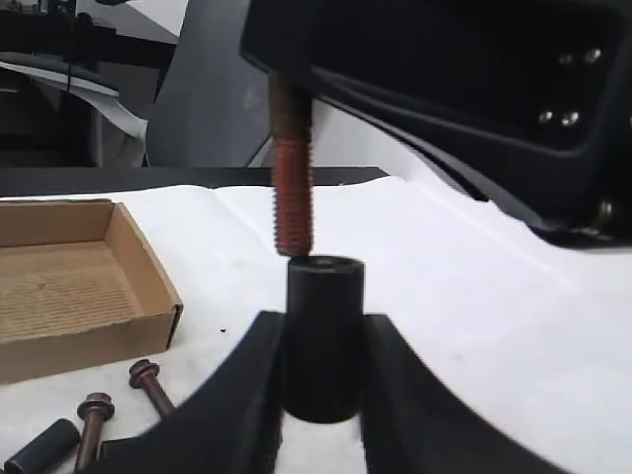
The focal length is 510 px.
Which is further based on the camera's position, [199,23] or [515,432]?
[199,23]

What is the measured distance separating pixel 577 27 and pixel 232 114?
3.104 feet

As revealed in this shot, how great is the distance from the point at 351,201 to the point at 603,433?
40.2 centimetres

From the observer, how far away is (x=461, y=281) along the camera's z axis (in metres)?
0.602

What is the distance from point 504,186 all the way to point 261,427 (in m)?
0.061

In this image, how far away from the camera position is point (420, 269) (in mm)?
596

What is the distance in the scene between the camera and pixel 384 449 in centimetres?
8.8

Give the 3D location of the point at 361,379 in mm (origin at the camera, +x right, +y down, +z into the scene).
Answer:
(10, 30, 110)

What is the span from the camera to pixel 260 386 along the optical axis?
85mm

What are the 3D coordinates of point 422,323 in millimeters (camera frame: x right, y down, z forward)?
(104, 84, 499)

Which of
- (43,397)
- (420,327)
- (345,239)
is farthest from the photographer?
(345,239)

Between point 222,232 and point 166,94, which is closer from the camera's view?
point 222,232

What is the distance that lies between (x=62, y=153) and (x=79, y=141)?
0.321 feet

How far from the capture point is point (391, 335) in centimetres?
10.4

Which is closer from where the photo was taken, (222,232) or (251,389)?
(251,389)

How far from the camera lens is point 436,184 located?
2.701ft

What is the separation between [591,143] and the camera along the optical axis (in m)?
0.093

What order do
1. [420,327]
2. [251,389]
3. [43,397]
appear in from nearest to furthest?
[251,389]
[43,397]
[420,327]

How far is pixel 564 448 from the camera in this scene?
0.405 meters

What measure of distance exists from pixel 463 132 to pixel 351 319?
0.044 meters

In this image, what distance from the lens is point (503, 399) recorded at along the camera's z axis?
435mm

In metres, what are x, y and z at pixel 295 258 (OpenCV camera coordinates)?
(-0.005, 0.005, 0.112)
